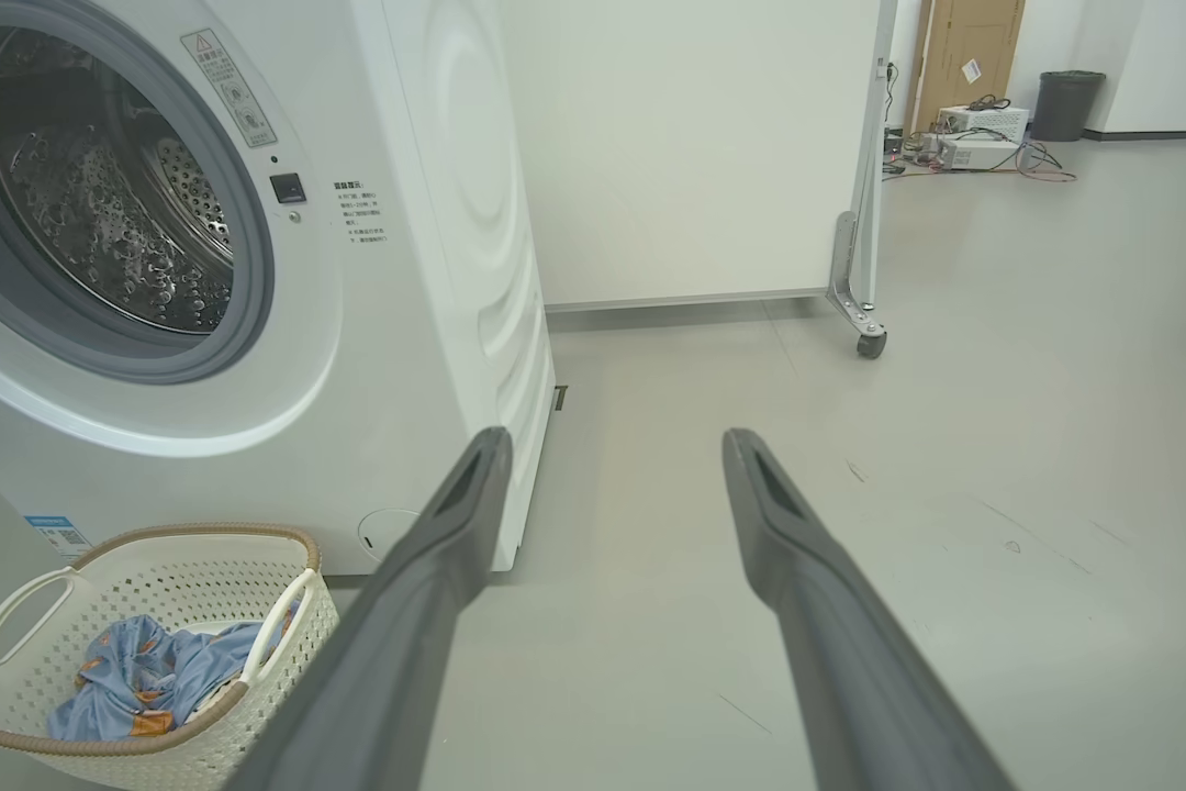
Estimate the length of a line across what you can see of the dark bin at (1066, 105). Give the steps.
Actual size ~ 22.8 cm
Edges: (1036, 98), (1090, 112)
Size in pixels = sqrt((1090 - 1036)**2 + (112 - 98)**2) = 56 px
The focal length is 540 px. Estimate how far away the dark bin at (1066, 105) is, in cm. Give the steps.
Depth = focal length * actual size / size in pixels = 540 * 22.8 / 56 = 219.9 cm
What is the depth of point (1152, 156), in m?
2.047
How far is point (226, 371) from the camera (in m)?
0.522
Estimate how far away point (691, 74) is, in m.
0.893
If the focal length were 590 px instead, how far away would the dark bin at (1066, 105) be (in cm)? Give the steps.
Depth = focal length * actual size / size in pixels = 590 * 22.8 / 56 = 240.2 cm
